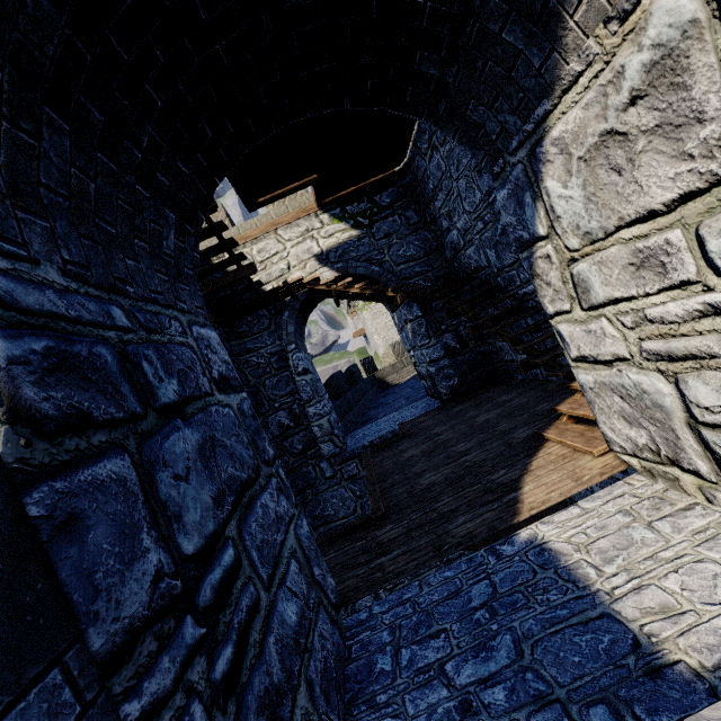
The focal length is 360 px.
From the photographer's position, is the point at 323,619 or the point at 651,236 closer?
the point at 651,236

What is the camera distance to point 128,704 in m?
0.99

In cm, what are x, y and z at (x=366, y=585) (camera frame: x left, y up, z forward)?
(-6, -209, 336)

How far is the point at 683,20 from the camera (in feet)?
4.92

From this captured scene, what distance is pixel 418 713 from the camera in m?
2.03

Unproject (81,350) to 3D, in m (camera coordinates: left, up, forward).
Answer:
(1.08, 0.04, 1.40)

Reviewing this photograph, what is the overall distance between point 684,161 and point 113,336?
281 centimetres

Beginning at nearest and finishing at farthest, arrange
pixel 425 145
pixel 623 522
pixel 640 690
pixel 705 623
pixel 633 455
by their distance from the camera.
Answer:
pixel 640 690, pixel 705 623, pixel 623 522, pixel 633 455, pixel 425 145

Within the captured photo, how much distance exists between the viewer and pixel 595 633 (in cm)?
201

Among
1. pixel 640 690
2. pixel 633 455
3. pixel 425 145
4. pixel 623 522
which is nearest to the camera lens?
pixel 640 690

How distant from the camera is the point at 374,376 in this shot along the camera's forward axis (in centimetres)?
1892

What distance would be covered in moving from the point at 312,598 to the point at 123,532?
1780 mm

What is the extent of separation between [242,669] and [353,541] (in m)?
2.99

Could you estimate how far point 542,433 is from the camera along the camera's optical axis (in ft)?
14.9

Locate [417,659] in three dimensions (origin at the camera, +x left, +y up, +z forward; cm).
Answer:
(-37, -196, 237)

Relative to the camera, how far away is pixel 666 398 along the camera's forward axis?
245 cm

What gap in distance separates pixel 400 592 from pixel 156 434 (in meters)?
2.55

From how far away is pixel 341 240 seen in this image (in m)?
9.16

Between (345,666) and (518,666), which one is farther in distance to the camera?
(345,666)

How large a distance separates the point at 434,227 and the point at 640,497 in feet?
24.7

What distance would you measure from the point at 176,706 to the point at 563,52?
11.2 ft

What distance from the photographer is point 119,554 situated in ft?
3.76
